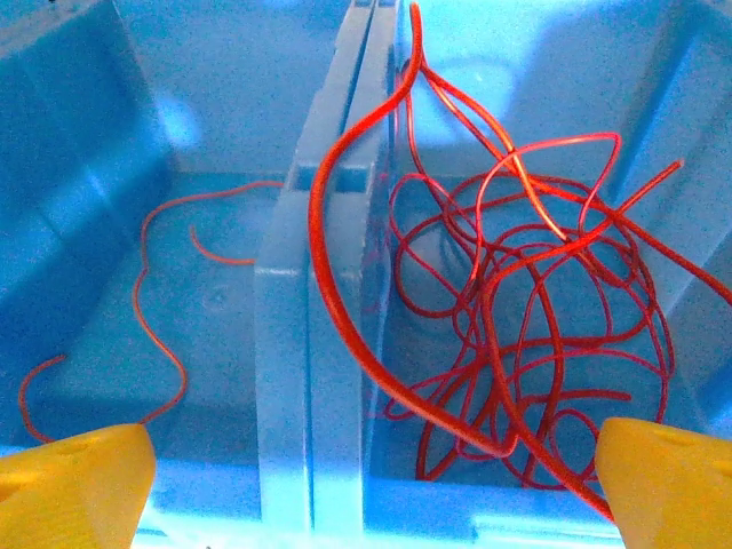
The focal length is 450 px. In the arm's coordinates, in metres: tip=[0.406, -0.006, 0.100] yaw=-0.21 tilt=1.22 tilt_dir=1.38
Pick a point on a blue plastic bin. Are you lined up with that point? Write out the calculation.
Blue plastic bin: at (636, 69)
Where the gripper would land, going straight down: (377, 478)
Offset right in the image: about 0.139 m
Offset up in the image: about 0.195 m
Image right, in the arm's axes = (cos(yaw), sin(yaw)) = (cos(-0.21), sin(-0.21)) = (0.978, -0.208)
Image up, in the arm's axes = (-sin(yaw), cos(yaw)) = (0.208, 0.978)
Move = offset right * image right + offset up * image up = 0.139 * (0.978, -0.208) + 0.195 * (0.208, 0.978) = (0.177, 0.162) m
Target = tip + move = (0.406, -0.006) + (0.177, 0.162) = (0.583, 0.156) m
Length of the move = sqrt(0.177^2 + 0.162^2) = 0.240 m
Lined up (within 0.02 m)? 0.240 >= 0.02, so no
